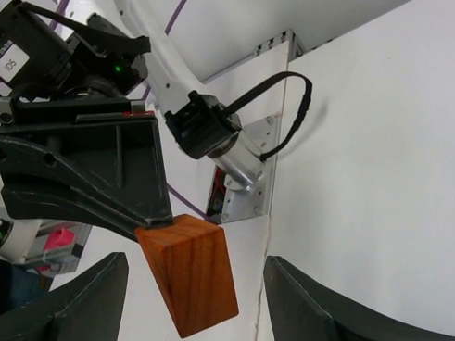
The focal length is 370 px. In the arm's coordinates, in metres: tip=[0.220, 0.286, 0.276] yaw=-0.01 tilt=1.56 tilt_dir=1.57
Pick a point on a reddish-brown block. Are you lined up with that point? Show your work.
Reddish-brown block: at (185, 253)
Where the gripper would land if lowered straight down: (193, 265)
Offset right in the image ~ -0.001 m
Offset up in the image ~ 0.004 m
Image right, in the arm's axes = (cos(yaw), sin(yaw)) = (cos(-0.01), sin(-0.01)) = (1.000, -0.010)
Image up, in the arm's axes = (-sin(yaw), cos(yaw)) = (0.010, 1.000)
Move = offset right * image right + offset up * image up = -0.001 * (1.000, -0.010) + 0.004 * (0.010, 1.000) = (-0.001, 0.004) m
Target = tip + move = (0.220, 0.286) + (-0.001, 0.004) = (0.219, 0.290) m
Length of the move = sqrt((-0.001)**2 + 0.004**2) = 0.004 m
Lined up (within 0.02 m)? 0.004 < 0.02, so yes
